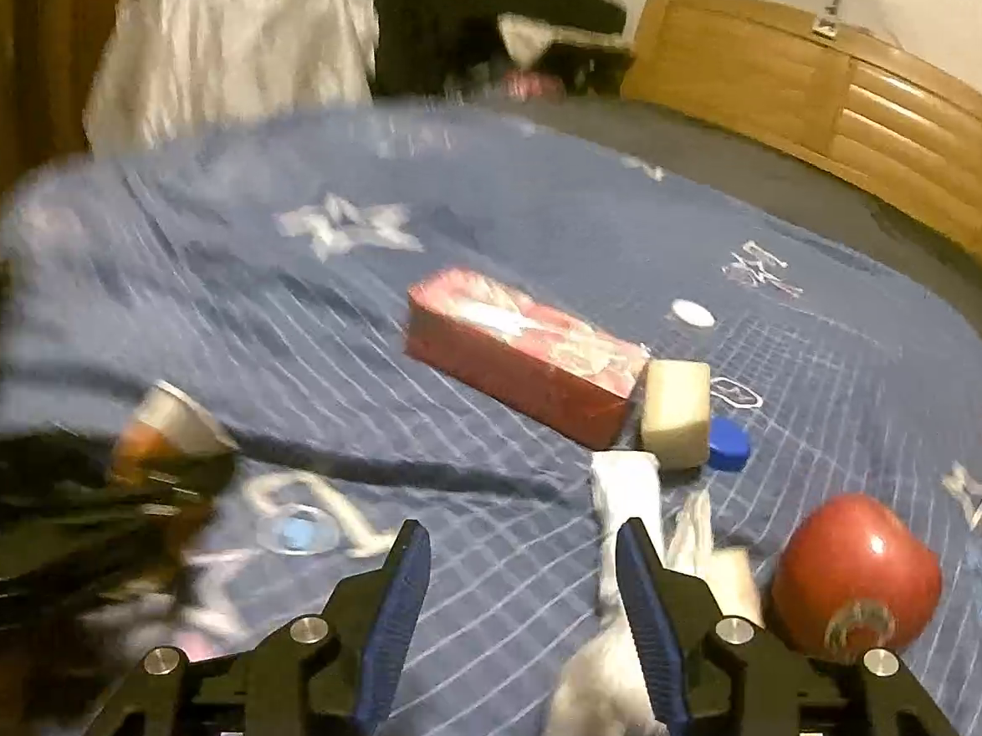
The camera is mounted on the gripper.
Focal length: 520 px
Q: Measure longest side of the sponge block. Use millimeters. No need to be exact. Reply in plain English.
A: I'd guess 57 mm.
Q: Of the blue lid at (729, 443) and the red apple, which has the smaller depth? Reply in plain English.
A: the red apple
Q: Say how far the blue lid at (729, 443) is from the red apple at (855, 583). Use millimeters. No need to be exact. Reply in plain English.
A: It's about 127 mm.
